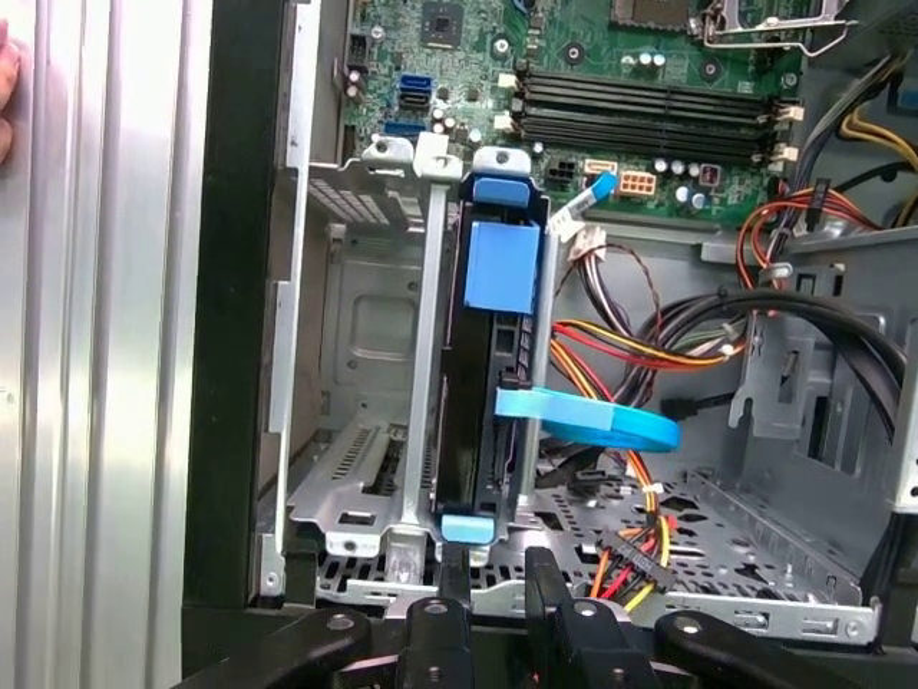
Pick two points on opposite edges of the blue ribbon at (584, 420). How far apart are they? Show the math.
Real span ≈ 6.0 cm
Endpoints: (495, 401), (680, 442)
Apparent span = √((680 − 495)² + (442 − 401)²) = 189 px
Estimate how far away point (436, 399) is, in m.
0.182
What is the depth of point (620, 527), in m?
0.254
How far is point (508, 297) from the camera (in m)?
0.173
